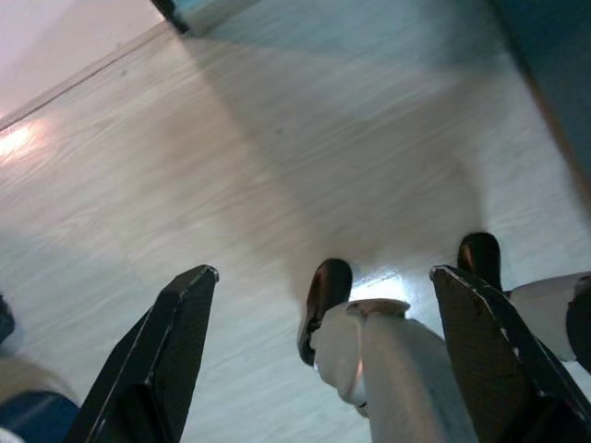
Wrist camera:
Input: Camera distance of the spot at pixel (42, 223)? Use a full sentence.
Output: The camera's distance to the spot at pixel (42, 223) comes out to 643mm.
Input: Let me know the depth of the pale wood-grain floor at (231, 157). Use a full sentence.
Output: The distance between the lens and the pale wood-grain floor at (231, 157) is 628mm.
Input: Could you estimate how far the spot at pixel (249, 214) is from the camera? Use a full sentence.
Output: From the viewpoint of this photo, the spot at pixel (249, 214) is 638mm away.
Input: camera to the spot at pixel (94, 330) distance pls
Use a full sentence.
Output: The camera's distance to the spot at pixel (94, 330) comes out to 647mm.
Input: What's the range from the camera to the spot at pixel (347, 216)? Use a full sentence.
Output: From where the picture was taken, the spot at pixel (347, 216) is about 635mm away.
